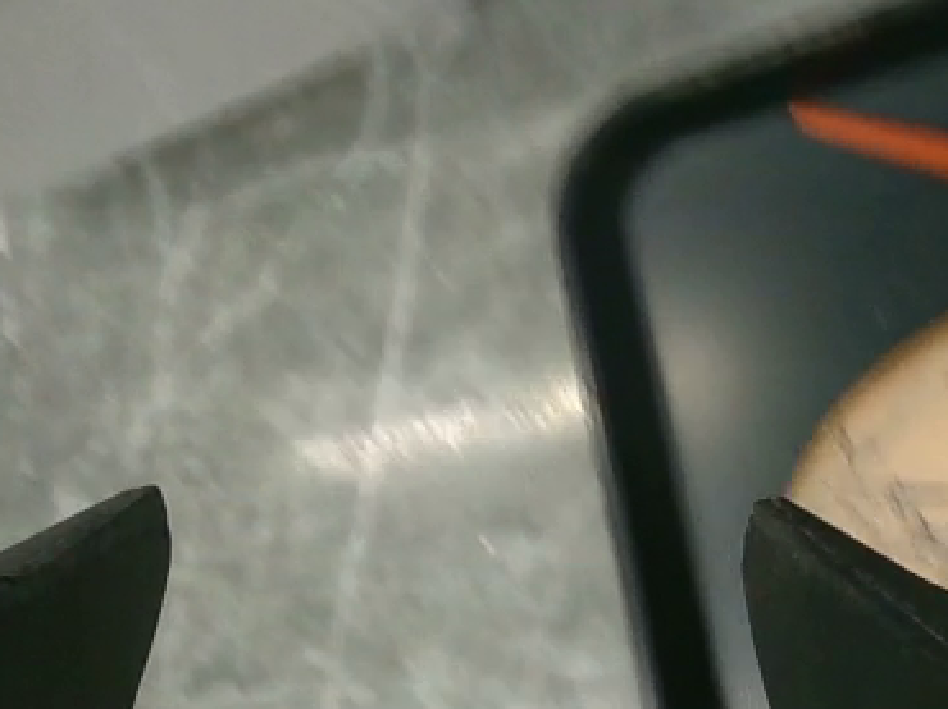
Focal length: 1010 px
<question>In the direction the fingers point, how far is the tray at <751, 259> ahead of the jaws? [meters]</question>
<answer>approximately 0.140 m</answer>
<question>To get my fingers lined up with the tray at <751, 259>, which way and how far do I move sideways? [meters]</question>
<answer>0.083 m to the right</answer>
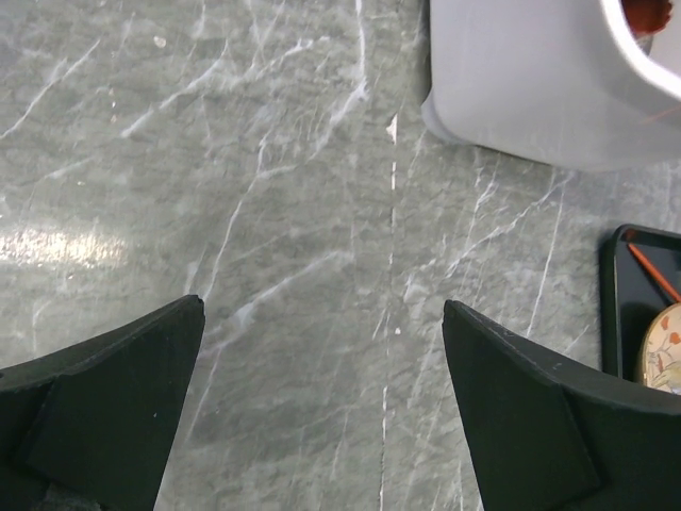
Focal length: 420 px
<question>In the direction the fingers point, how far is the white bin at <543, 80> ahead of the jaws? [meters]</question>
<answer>approximately 0.155 m</answer>
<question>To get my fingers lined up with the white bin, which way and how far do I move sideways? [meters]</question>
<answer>0.124 m to the right</answer>
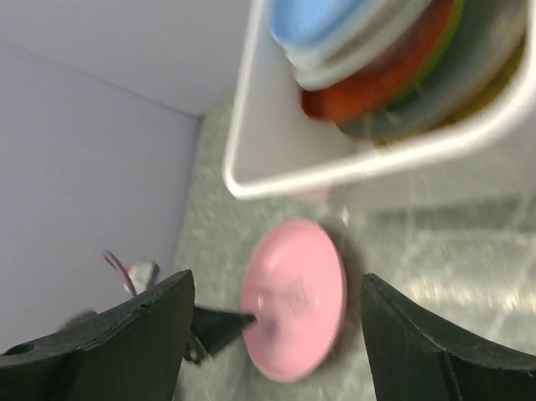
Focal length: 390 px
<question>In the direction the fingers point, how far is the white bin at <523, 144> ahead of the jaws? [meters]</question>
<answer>approximately 0.093 m</answer>
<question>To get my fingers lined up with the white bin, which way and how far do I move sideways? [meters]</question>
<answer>0.135 m to the right</answer>
